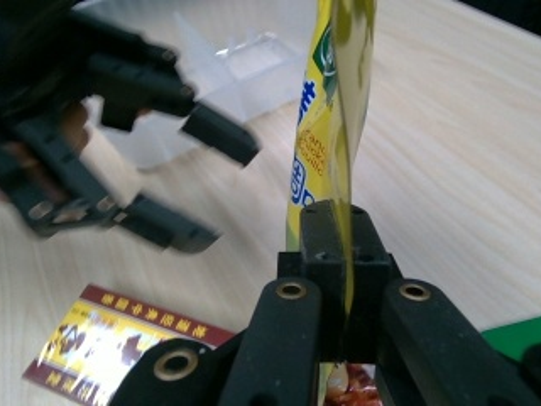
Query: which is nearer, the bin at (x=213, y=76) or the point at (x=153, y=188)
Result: the point at (x=153, y=188)
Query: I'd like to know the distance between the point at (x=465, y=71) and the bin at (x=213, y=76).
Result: 0.254 metres
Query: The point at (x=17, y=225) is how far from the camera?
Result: 0.312 metres
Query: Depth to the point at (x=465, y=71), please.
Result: 0.353 metres
